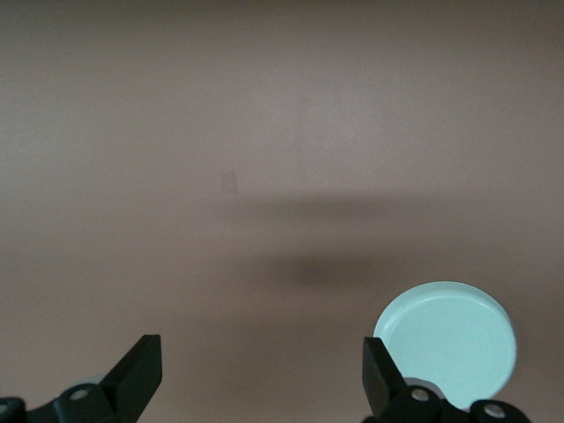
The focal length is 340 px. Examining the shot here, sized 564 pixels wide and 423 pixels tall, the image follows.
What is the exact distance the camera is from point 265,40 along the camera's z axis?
0.412 m

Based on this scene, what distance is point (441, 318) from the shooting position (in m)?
0.428

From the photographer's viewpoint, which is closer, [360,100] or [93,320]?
[360,100]

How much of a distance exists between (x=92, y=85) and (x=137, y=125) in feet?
0.263

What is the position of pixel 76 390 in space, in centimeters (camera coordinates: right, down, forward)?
(-6.4, 5.4, 10.4)

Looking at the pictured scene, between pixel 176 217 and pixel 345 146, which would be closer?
pixel 345 146

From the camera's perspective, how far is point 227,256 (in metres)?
0.471

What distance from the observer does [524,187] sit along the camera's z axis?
405 millimetres

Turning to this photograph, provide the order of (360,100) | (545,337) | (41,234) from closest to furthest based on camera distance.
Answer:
(360,100) → (545,337) → (41,234)

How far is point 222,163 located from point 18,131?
299 mm

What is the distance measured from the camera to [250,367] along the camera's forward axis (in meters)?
0.499

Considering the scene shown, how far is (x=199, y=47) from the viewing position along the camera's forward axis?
423mm

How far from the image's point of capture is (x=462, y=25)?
1.251 ft

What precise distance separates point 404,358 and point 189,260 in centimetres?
32.0

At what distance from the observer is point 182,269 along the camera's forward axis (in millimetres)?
484

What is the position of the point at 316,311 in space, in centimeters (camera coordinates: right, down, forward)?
(4.4, 13.2, 47.0)

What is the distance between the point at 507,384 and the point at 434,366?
112 mm

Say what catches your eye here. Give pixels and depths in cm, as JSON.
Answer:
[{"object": "green plate", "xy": [447, 344], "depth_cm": 43.4}]
